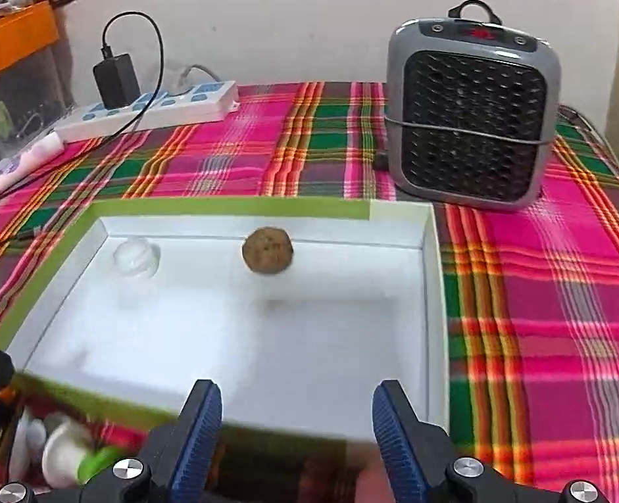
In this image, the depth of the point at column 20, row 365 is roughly 7.7 in.
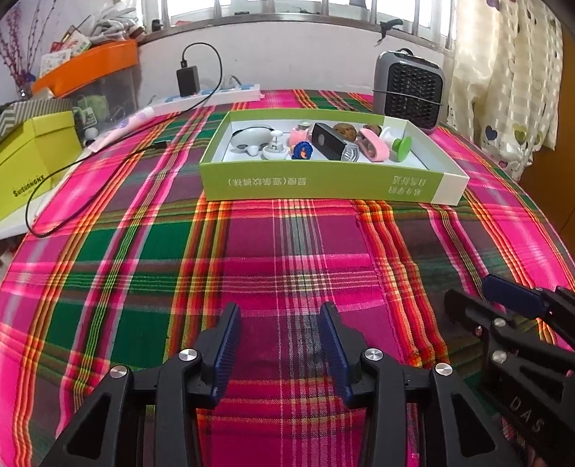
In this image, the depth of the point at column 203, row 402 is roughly 2.3 in.
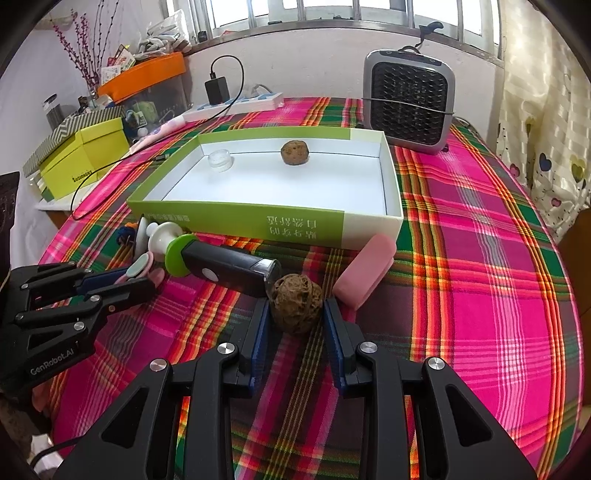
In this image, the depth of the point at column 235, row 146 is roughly 10.6 in.
